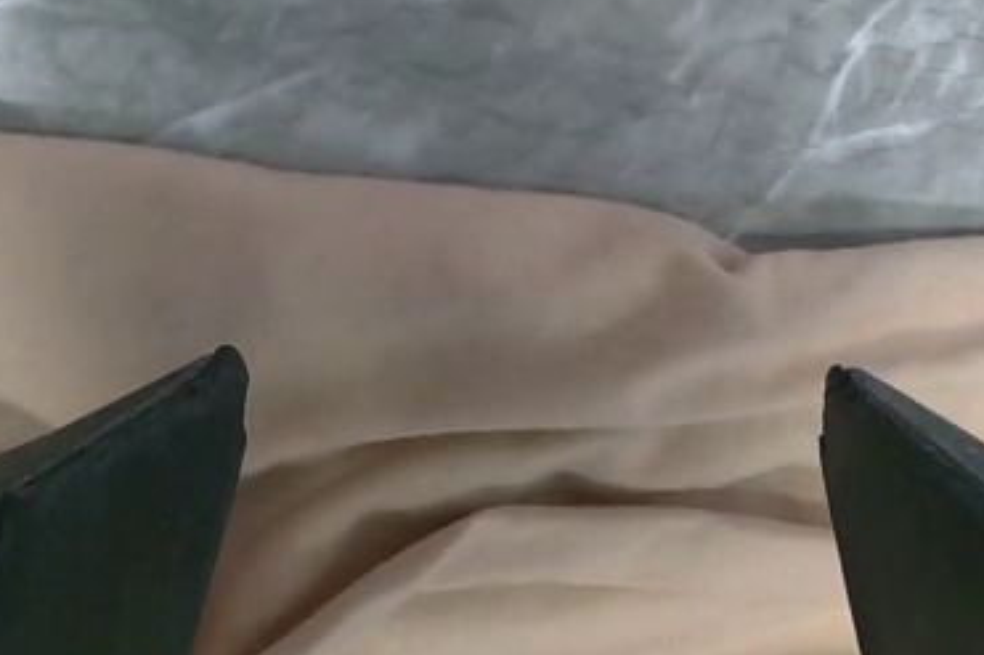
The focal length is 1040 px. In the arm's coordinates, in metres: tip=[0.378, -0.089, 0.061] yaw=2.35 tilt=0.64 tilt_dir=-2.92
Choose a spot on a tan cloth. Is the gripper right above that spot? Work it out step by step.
Tan cloth: pixel (526, 645)
Spot straight below the gripper: (446, 271)
Offset right in the image ≈ 0.017 m
Offset up in the image ≈ -0.094 m
Image right, in the arm's axes = (cos(yaw), sin(yaw)) = (cos(2.35), sin(2.35)) = (-0.703, 0.711)
Image up, in the arm's axes = (-sin(yaw), cos(yaw)) = (-0.711, -0.703)
Move = offset right × image right + offset up × image up = 0.017 × (-0.703, 0.711) + (-0.094) × (-0.711, -0.703) = (0.055, 0.078) m
Goal = tip + move = (0.378, -0.089) + (0.055, 0.078) = (0.433, -0.011) m
Distance to move = √(0.055² + 0.078²) = 0.095 m
Lined up (within 0.02 m)? 0.095 ≥ 0.02, so no
